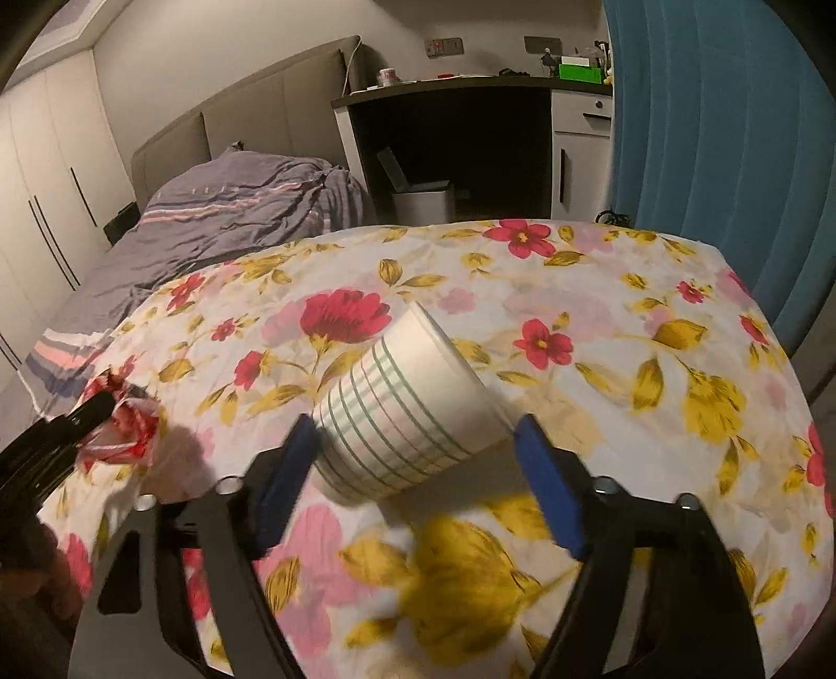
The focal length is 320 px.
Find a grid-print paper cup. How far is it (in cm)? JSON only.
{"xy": [410, 411], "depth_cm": 10.6}
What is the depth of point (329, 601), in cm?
11.3
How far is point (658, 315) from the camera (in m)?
0.20
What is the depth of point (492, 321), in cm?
22.4
